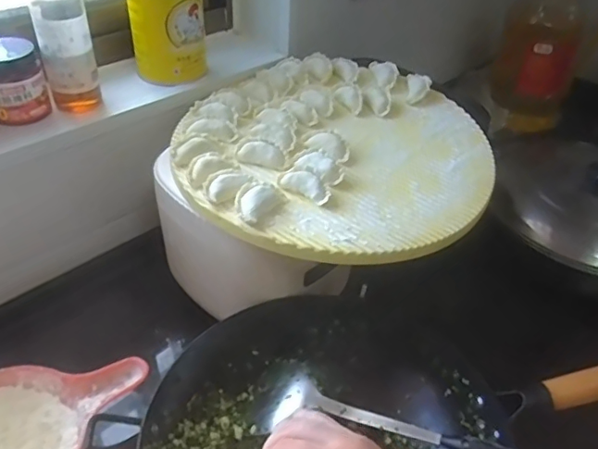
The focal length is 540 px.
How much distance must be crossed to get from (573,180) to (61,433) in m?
0.73

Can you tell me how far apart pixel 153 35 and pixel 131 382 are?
43.7cm

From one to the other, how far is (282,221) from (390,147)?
0.671 ft

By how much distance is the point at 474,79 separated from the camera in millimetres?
1118

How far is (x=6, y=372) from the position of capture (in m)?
0.59

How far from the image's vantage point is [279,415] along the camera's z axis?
0.56 metres

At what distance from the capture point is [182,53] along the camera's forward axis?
724mm

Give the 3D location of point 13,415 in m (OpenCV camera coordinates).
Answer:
(-0.300, 0.200, 0.584)

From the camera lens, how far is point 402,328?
24.72 inches

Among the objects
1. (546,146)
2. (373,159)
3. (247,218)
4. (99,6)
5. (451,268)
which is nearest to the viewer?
(247,218)

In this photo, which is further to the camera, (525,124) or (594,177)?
(525,124)

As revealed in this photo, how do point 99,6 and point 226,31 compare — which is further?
point 226,31

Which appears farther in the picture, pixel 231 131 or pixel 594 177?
pixel 594 177

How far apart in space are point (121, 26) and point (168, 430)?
0.54m

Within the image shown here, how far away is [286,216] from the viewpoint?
57.3cm

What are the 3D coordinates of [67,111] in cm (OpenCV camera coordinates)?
(-29.7, -14.5, 70.0)

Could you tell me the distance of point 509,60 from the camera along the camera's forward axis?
108.5 cm

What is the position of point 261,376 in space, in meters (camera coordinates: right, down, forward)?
(-0.043, 0.175, 0.633)

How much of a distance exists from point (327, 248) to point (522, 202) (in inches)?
15.21

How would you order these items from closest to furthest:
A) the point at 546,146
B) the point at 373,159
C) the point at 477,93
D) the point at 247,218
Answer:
the point at 247,218
the point at 373,159
the point at 546,146
the point at 477,93

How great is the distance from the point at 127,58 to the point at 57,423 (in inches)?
18.95

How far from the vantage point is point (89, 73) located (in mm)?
662

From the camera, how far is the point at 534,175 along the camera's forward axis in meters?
0.82
